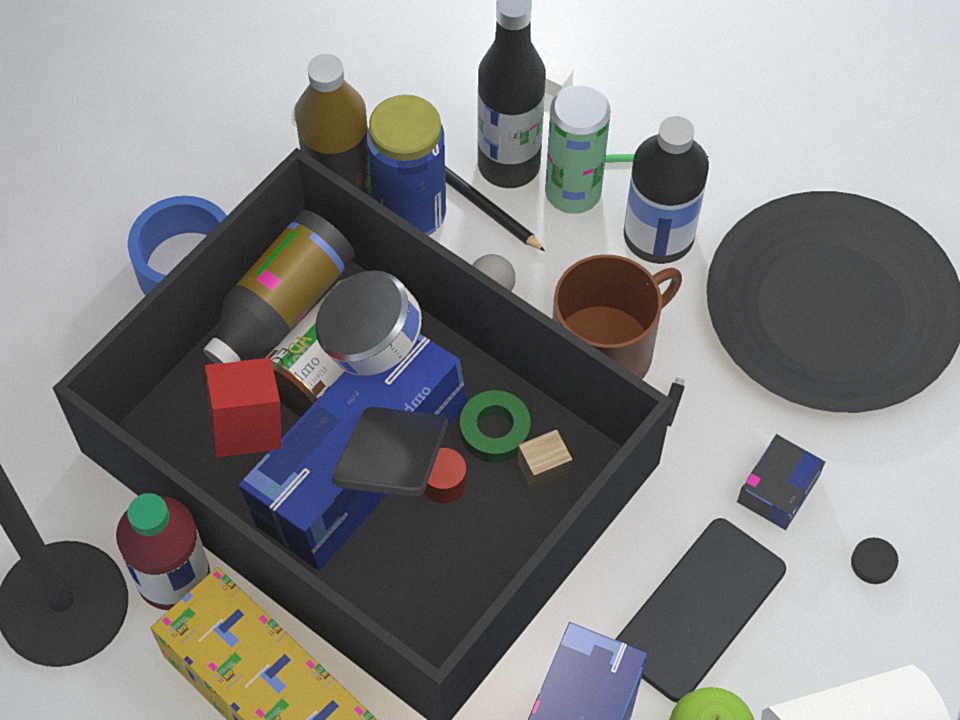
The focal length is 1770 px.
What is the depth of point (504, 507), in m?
1.504
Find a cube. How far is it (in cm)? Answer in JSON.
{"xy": [558, 77], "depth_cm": 169.6}
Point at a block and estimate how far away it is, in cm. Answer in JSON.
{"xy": [544, 460], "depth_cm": 148.6}
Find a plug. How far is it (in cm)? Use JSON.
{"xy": [677, 396], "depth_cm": 155.1}
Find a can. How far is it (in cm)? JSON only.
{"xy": [368, 323], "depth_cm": 144.7}
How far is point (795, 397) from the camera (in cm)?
153.7
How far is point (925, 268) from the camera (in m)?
1.606
